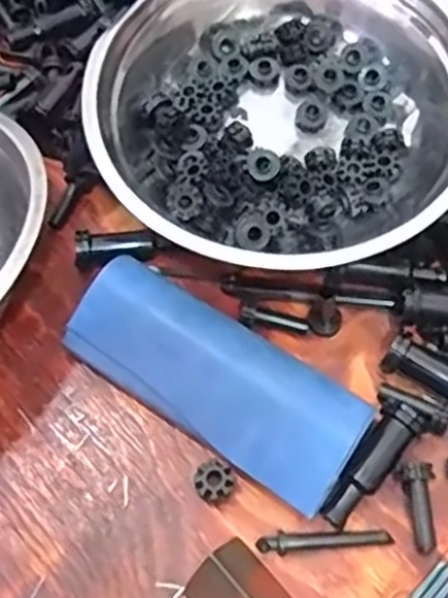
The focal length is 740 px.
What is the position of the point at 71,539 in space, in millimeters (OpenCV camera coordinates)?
(-74, 115, 378)

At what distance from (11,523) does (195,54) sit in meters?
0.293

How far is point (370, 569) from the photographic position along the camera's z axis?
363mm

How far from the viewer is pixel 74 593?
0.367 m

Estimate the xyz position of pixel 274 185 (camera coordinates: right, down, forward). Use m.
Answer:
(0.029, -0.066, 0.423)

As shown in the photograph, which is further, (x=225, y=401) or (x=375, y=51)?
(x=375, y=51)

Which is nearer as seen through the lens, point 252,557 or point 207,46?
point 252,557

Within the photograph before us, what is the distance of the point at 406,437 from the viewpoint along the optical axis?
37.6cm

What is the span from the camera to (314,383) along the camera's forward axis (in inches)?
14.76

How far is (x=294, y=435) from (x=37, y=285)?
0.583ft

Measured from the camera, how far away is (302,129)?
45.3 cm

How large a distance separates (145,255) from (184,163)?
0.059 meters

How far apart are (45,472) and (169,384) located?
78 mm

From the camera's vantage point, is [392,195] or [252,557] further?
[392,195]

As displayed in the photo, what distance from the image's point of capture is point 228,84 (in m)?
0.462

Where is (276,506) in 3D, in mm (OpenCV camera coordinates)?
(26, 100, 377)

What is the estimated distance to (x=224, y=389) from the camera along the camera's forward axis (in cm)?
37.6

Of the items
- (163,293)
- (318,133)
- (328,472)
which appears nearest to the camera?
(328,472)

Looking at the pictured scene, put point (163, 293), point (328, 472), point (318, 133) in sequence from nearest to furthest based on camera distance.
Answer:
point (328, 472)
point (163, 293)
point (318, 133)

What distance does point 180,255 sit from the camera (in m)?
0.442

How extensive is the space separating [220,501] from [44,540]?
0.287 feet

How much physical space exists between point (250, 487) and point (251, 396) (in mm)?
46

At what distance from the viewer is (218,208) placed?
41.4 centimetres
